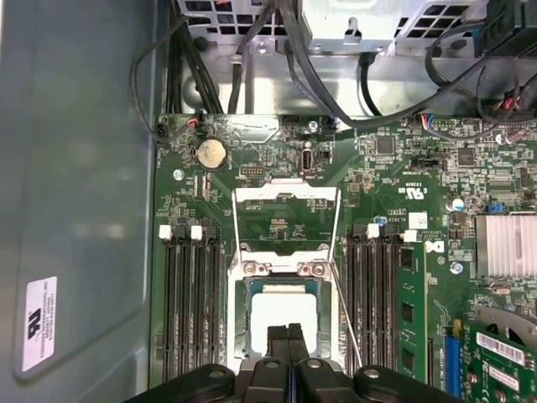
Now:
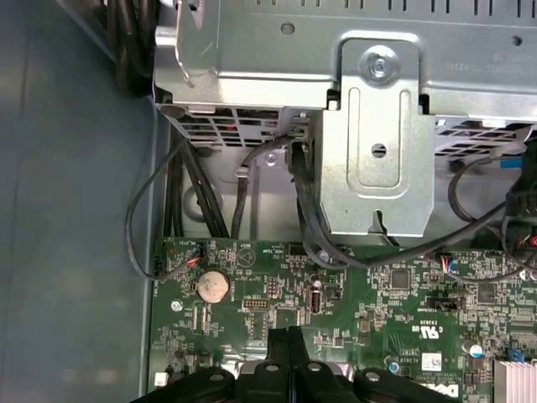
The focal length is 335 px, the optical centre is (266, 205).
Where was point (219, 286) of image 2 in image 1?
[217, 152]
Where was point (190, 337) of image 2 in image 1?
[192, 203]
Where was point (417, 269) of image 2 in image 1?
[400, 136]
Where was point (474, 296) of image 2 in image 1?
[454, 160]
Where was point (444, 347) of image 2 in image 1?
[429, 206]
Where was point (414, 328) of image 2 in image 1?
[400, 190]
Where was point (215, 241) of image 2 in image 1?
[212, 116]
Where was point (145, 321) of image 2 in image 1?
[149, 186]
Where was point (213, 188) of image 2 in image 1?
[210, 76]
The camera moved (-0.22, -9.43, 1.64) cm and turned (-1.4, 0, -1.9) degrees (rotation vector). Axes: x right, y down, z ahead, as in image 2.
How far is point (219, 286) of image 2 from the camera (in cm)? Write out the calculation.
Match in image 1: (217, 152)
Lens distortion: small
Without the rotation = (217, 152) rotated by (1.4, 0, 1.9) degrees = (219, 142)
Disparity in y = 142 − 286 = -144 px
Pixels from centre = 142 − 205 = -63 px
Depth = (focal length × move down − pixels from centre × move ahead) / disparity = (335 × (-9.43) − (-63) × 1.64) / (-144) = (-3159.05 − (-103.32)) / (-144) = -3055.73 / (-144) = 21.2 cm
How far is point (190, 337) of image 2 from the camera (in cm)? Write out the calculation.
Match in image 1: (192, 203)
Lens distortion: small
Without the rotation = (192, 203) rotated by (1.4, 0, 1.9) degrees = (192, 192)
Disparity in y = 192 − 337 = -145 px
Pixels from centre = 192 − 205 = -13 px
Depth = (focal length × move down − pixels from centre × move ahead) / disparity = (335 × (-9.43) − (-13) × 1.64) / (-145) = (-3159.05 − (-21.32)) / (-145) = -3137.73 / (-145) = 21.6 cm
